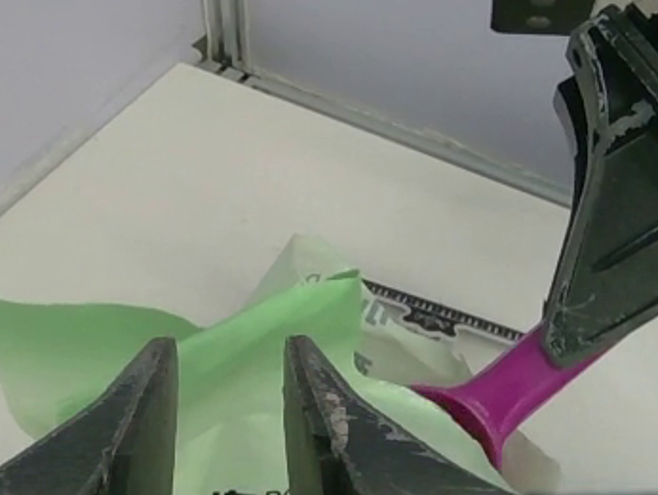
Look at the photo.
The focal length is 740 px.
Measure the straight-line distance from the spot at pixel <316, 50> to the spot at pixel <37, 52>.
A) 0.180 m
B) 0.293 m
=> B
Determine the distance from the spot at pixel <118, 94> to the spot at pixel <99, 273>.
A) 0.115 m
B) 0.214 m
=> B
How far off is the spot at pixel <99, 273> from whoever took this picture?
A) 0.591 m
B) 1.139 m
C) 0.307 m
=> A
